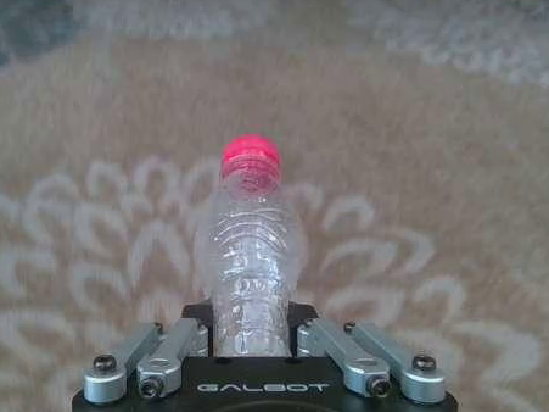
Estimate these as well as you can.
Question: What is the true 3D distance from the point at x=373, y=134 to the point at x=95, y=148 in mm? No need to be exact. Leave out the unit.
Answer: 271

Question: What's the depth to the point at x=71, y=100 in mm? No need to be exact. Leave out the unit.
Answer: 482

Question: Where along the depth axis is the point at x=108, y=62, counting from the camera in mm? No need to be exact. Leave out the unit.
Answer: 560

Question: Please report the distance between the lens and the point at x=76, y=235. Report lengths in mm. No need to be exact. Leave out the unit.
Answer: 335

Question: Check which of the point at x=95, y=148 and the point at x=373, y=134 is farther from the camera.
Answer: point at x=373, y=134

Question: Which is closer: the point at x=458, y=188, the point at x=309, y=94?
Answer: point at x=458, y=188

Question: Give an estimate of the distance between the point at x=108, y=62 and the point at x=76, y=235. Report lengths in mm. No need to be exact. Leave out the unit.
Answer: 304

